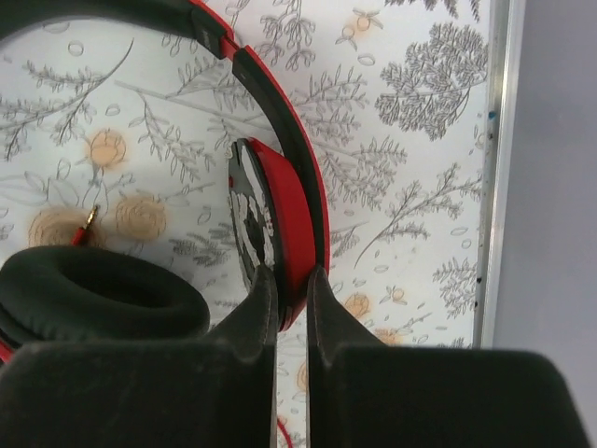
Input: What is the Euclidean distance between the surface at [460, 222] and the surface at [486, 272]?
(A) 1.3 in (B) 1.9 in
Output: B
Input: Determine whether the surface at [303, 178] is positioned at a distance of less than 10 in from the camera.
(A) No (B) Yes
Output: B
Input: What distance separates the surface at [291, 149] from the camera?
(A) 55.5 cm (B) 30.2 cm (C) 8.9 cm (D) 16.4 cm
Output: D
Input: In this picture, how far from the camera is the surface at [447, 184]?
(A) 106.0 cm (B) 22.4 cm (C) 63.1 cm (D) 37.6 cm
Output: B
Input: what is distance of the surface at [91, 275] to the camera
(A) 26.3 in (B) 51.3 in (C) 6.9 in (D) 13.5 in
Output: C
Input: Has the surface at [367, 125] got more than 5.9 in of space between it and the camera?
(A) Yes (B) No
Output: A
